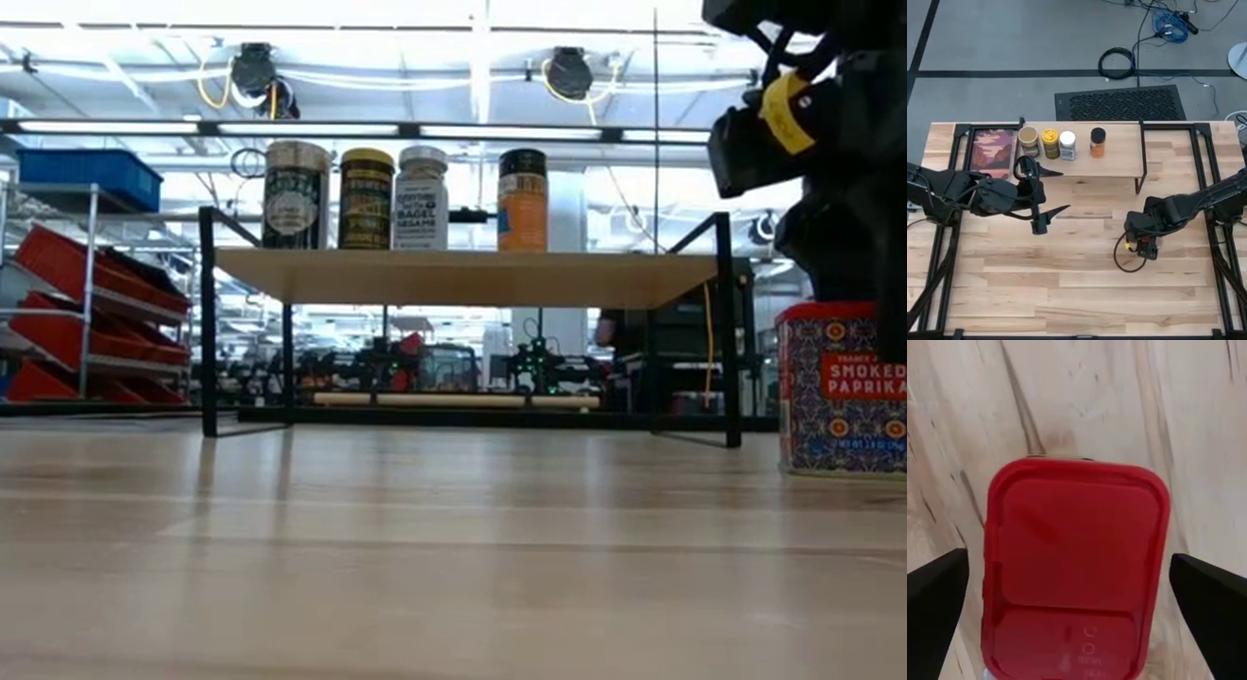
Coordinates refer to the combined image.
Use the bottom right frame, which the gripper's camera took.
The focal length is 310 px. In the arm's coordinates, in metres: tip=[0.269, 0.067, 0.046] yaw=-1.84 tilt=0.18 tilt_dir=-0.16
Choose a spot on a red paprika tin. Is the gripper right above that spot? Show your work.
Red paprika tin: pixel (1076, 567)
Spot straight below the gripper: (1072, 564)
Offset right in the image ≈ -0.001 m
Offset up in the image ≈ 0.009 m
Image right, in the arm's axes = (cos(yaw), sin(yaw)) = (cos(-1.84), sin(-1.84)) = (-0.266, -0.964)
Image up, in the arm's axes = (-sin(yaw), cos(yaw)) = (0.964, -0.266)
Move = offset right × image right + offset up × image up = -0.001 × (-0.266, -0.964) + 0.009 × (0.964, -0.266) = (0.009, -0.001) m
Target = tip + move = (0.269, 0.067) + (0.009, -0.001) = (0.278, 0.066) m
Distance to move = √(0.009² + (-0.001)²) = 0.009 m
Lined up (within 0.02 m)? 0.009 < 0.02, so yes
